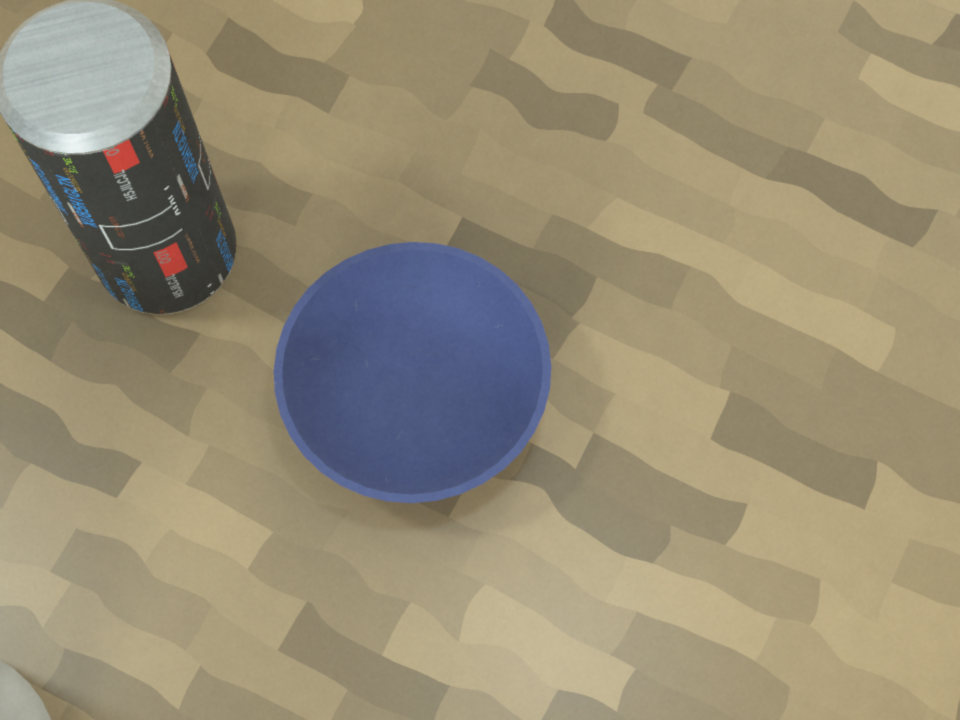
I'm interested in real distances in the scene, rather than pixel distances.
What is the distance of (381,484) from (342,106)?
6.30 inches

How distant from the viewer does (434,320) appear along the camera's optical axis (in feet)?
1.911

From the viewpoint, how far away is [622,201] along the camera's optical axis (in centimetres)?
60.5

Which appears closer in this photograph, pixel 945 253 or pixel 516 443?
pixel 516 443

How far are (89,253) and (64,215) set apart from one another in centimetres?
2.7

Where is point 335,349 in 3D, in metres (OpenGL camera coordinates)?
(-0.052, 0.004, -0.575)

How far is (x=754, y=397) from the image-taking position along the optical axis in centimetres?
57.7

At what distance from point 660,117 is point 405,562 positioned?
199 mm

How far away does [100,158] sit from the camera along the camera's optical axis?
0.474 m

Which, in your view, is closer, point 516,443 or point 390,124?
point 516,443

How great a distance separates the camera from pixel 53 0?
639mm

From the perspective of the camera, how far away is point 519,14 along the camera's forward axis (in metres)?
0.634

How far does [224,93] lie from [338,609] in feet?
0.686

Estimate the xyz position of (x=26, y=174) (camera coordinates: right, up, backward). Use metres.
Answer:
(-0.173, 0.071, -0.612)

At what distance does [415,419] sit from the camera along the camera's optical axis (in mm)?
571

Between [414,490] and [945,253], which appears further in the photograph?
[945,253]

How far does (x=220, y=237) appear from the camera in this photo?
56.8 centimetres

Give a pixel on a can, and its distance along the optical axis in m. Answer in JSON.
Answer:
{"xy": [119, 152], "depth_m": 0.474}
